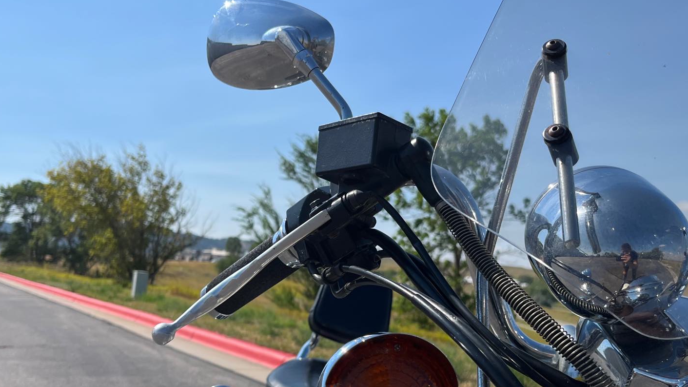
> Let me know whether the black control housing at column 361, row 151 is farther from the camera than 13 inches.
yes
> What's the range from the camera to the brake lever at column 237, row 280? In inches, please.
31.7 inches
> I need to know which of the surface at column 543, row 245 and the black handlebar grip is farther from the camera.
the black handlebar grip
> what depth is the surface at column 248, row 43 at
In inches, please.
33.4 inches
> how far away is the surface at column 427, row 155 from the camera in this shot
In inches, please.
31.2 inches
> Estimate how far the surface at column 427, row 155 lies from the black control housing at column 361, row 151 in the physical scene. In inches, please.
2.1 inches
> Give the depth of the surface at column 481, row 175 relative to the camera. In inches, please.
30.7 inches
